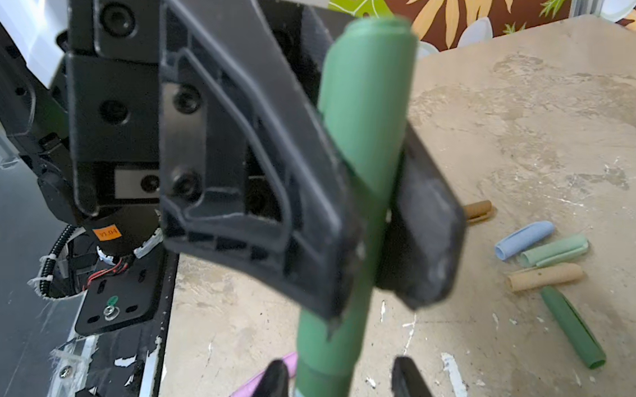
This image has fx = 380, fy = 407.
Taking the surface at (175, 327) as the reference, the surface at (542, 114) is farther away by 0.103 m.
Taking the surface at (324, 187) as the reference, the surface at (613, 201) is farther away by 0.299 m.
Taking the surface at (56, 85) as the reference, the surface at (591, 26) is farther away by 0.373 m.
